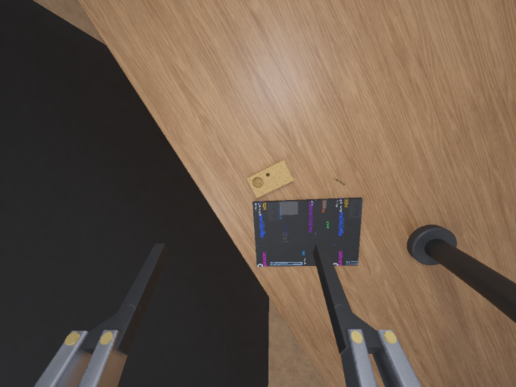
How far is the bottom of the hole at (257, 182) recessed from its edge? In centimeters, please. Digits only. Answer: 1.3
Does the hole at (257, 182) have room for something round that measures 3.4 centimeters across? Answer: no
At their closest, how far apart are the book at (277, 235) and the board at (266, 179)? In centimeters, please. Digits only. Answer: 1.1
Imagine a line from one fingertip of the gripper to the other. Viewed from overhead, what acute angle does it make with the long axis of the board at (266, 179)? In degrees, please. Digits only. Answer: 27
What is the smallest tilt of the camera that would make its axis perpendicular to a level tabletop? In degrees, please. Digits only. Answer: 14
